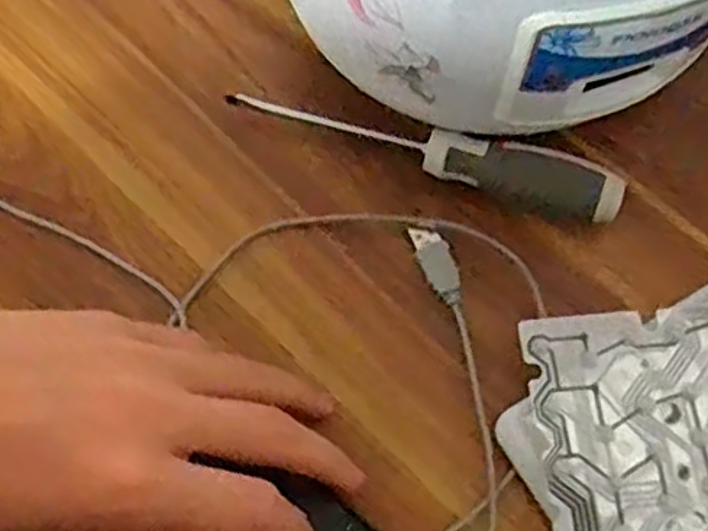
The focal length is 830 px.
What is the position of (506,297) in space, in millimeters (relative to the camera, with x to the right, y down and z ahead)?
(66, 14, 361)

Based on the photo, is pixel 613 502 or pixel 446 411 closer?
pixel 613 502

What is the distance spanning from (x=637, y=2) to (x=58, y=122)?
0.267 metres

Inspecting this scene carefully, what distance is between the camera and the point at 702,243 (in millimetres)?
373

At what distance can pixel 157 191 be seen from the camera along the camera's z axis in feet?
1.261

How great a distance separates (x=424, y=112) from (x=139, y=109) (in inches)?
5.48

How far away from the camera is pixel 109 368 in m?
0.265

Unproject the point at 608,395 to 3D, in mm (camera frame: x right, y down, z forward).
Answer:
(103, 53, 336)

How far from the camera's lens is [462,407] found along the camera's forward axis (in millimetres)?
357

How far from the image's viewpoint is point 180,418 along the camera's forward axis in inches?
10.55

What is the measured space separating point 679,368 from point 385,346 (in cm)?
12.2

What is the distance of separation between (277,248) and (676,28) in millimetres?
185

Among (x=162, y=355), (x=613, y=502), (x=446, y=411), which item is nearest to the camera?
(x=162, y=355)

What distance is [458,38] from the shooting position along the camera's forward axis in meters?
0.306

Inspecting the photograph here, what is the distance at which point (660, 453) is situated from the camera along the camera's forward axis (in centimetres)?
32.8

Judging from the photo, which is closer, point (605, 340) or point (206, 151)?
point (605, 340)

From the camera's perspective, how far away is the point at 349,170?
391mm

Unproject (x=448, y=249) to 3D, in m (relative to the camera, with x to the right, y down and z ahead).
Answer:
(0.042, -0.007, 0.371)

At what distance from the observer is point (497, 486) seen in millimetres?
336

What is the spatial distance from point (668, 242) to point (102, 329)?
248mm

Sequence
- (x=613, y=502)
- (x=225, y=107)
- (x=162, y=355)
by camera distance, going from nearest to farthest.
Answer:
(x=162, y=355) < (x=613, y=502) < (x=225, y=107)

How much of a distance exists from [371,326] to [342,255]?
0.113 feet

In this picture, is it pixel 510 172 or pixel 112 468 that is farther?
pixel 510 172
